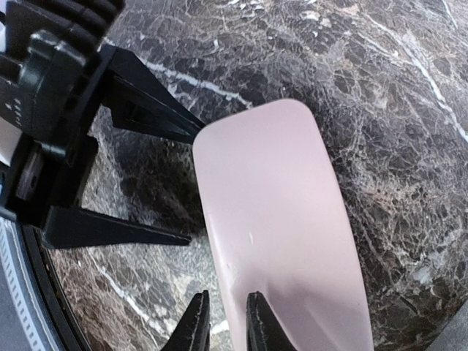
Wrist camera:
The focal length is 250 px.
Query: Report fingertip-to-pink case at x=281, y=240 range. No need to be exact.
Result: roughly 4 centimetres
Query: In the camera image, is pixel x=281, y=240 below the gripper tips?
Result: no
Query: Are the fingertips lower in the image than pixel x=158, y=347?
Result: no
